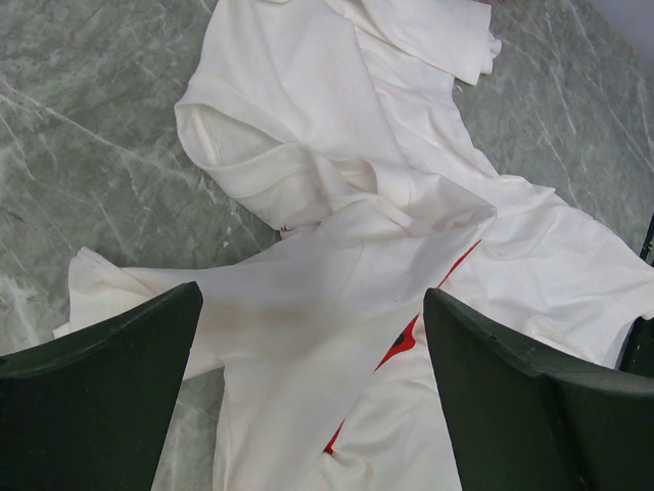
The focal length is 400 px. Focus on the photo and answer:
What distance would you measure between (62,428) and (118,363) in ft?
0.07

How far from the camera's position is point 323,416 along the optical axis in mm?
234

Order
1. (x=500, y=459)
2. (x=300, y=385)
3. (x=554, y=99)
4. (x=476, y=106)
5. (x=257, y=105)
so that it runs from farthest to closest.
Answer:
1. (x=554, y=99)
2. (x=476, y=106)
3. (x=257, y=105)
4. (x=300, y=385)
5. (x=500, y=459)

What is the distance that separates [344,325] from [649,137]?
50.5cm

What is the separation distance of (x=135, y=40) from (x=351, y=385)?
29.3 centimetres

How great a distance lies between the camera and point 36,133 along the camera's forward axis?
265 millimetres

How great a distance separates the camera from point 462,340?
0.353 ft

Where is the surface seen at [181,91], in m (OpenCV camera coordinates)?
(-0.110, -0.119, 0.303)

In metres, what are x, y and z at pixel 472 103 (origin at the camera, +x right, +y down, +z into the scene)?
(0.148, -0.145, 0.401)

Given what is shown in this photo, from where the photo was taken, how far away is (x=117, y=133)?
0.28 metres

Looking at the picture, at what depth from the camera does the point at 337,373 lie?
0.23m

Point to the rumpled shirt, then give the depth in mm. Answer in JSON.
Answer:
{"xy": [338, 153], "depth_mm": 312}

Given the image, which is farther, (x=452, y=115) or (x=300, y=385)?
(x=452, y=115)

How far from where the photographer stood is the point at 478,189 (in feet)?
1.22

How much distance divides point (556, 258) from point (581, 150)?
5.71 inches

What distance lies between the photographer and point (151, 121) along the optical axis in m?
0.29

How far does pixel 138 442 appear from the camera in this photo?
103mm

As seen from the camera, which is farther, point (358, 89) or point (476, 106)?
point (476, 106)
